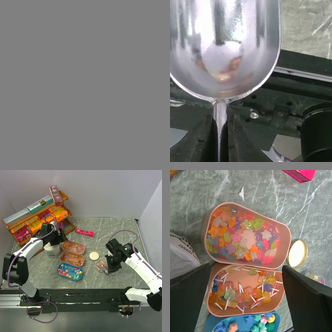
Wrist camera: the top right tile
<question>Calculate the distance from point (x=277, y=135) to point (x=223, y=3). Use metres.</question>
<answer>0.284</answer>
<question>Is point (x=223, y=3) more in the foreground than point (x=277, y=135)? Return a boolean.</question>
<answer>True</answer>
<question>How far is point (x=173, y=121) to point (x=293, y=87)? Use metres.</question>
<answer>0.160</answer>
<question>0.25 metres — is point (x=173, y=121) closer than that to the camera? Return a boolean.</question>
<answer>False</answer>
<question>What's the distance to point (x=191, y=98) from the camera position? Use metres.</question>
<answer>0.353</answer>
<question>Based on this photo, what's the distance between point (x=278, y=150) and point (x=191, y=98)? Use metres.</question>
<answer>0.140</answer>
